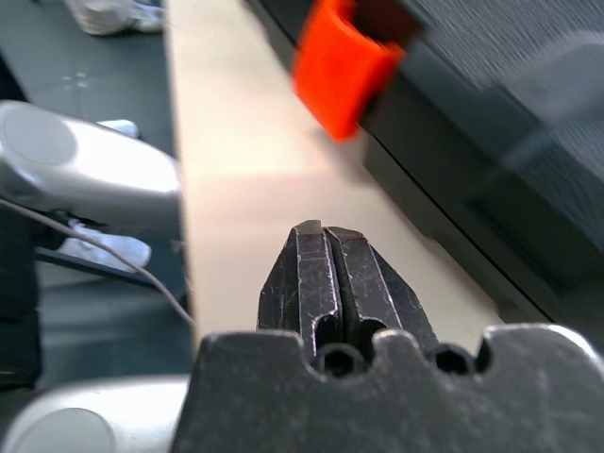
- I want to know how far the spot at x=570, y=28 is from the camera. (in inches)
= 3.9
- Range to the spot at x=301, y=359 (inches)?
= 2.1
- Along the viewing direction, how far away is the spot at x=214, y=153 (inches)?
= 5.7
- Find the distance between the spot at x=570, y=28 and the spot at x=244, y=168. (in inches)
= 4.2
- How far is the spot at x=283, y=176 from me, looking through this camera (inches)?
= 5.6
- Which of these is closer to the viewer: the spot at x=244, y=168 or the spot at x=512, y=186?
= spot at x=512, y=186
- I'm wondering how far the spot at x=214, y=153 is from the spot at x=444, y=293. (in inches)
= 3.8
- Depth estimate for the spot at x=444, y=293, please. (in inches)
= 4.8
